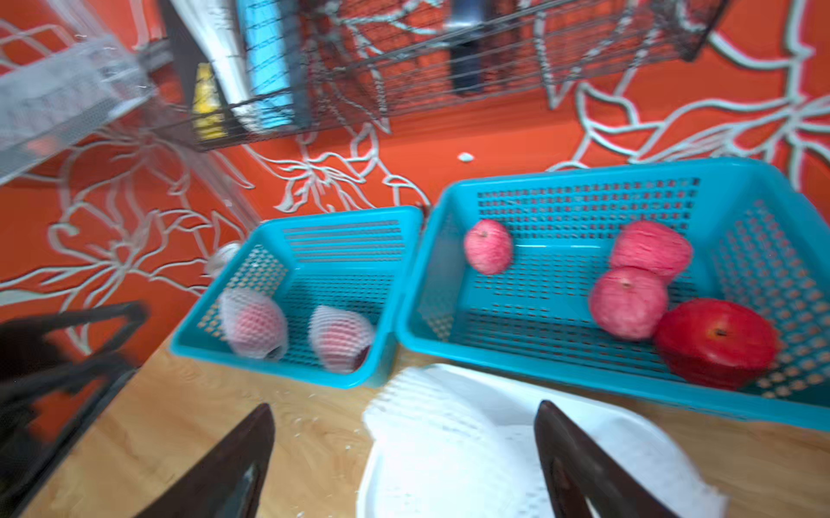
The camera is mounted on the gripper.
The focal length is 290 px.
* **hand lateral shift for the teal basket at pixel (x=514, y=320) (centimeters; count left as positive):** -14.2
* **sideways alignment to the bare red apple at pixel (x=488, y=241) (centimeters; positive means left):** -11.4
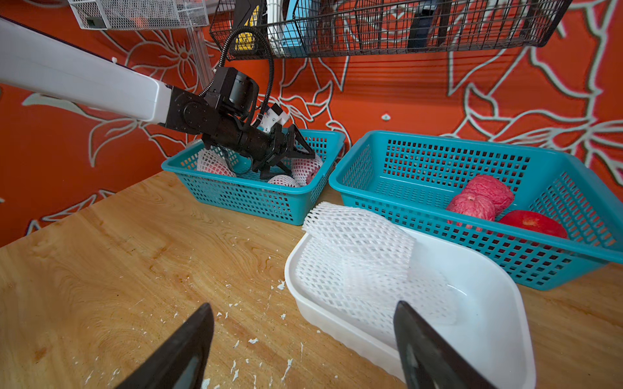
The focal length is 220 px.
* **hand lateral shift for the white tray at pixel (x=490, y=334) (centimeters; positive means left):** -20.7
